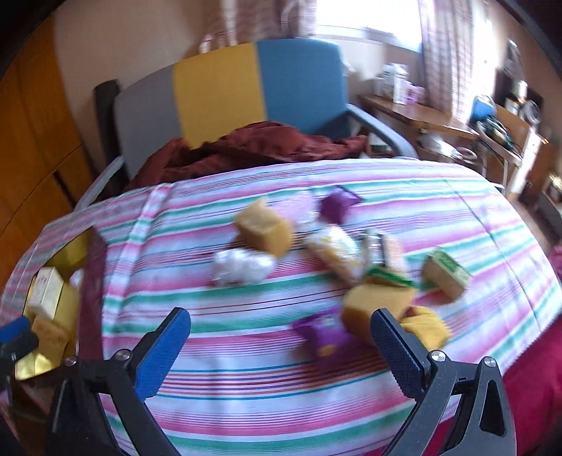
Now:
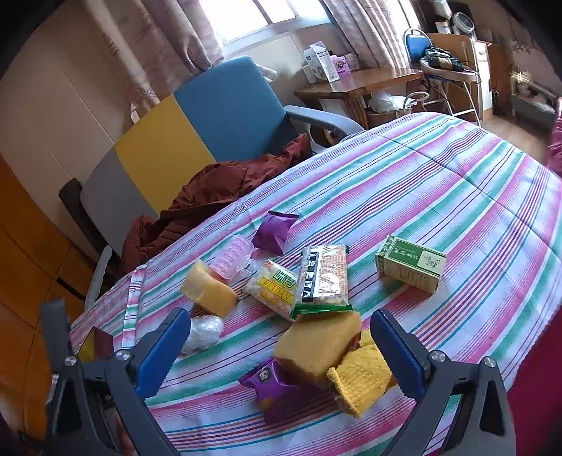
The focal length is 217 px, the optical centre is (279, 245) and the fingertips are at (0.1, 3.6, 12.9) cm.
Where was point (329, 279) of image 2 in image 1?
[395, 258]
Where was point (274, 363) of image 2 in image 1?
[341, 313]
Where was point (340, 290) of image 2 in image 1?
[402, 269]
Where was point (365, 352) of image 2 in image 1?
[425, 318]
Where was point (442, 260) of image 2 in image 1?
[469, 277]
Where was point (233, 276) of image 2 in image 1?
[291, 226]
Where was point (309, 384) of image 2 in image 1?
[365, 340]
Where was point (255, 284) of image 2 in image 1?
[321, 240]
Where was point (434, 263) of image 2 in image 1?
[465, 277]
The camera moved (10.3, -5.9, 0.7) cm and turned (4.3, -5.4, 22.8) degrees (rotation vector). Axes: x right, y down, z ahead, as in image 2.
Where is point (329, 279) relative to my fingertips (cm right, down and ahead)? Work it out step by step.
Same point in image 1: (395, 258)
Lens distortion: too large to triangulate
Depth by eye ≈ 19.9 cm
Right of the camera = (x − centre x) × depth ÷ focal length = (329 − 279) × 19.9 ÷ 217 = 4.6 cm
Down from the camera = (y − centre y) × depth ÷ focal length = (279 − 245) × 19.9 ÷ 217 = 3.1 cm
From the fingertips = (right, down, depth) − fingertips = (4.6, 3.1, 19.9) − (0.1, 3.6, 12.9) = (4.5, -0.5, 7.0) cm
Between the fingers? no
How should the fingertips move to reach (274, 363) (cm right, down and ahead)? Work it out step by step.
Same point in image 1: (341, 313)
Lens distortion: large, but it mostly cancels out here
Without the rotation = (341, 313) rotated by (-4.3, 5.4, -22.8) degrees = (391, 298)
Disparity in x = 391 − 274 = 117 px
Pixels from centre = 391 − 279 = 112 px
Depth = (focal length × move right − pixels from centre × move ahead) ÷ disparity = (217 × 10.3 − 112 × 0.7) ÷ 117 = (2235.1 − 78.4) ÷ 117 = 2156.7 ÷ 117 = 18.4 cm
Right of the camera ≈ -0.5 cm
Down from the camera ≈ 11.2 cm
From the fingertips = (right, down, depth) − fingertips = (-0.5, 11.2, 18.4) − (0.1, 3.6, 12.9) = (-0.6, 7.6, 5.5) cm
Between the fingers? no
